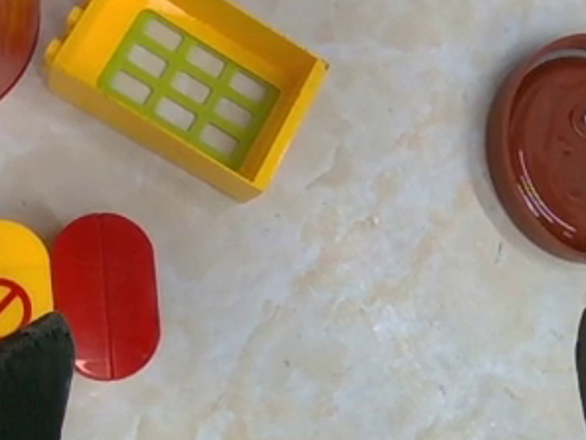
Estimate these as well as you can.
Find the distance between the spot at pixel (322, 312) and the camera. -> Somewhere near 381 millimetres.
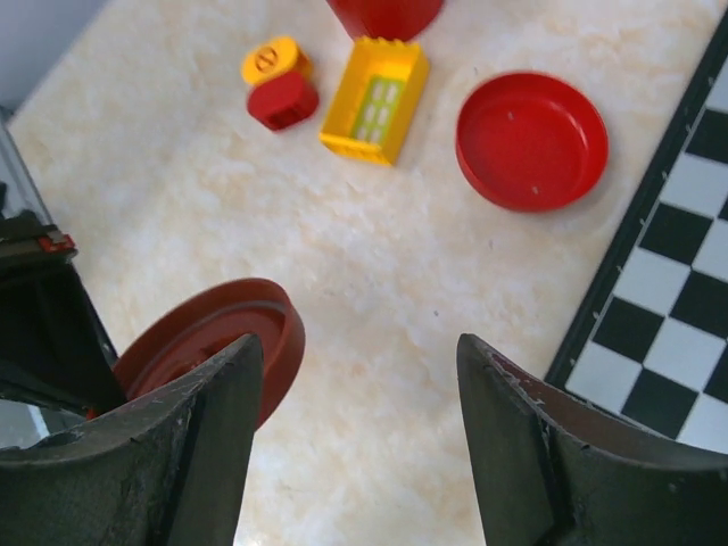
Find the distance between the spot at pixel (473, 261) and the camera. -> Somewhere near 391 millimetres.
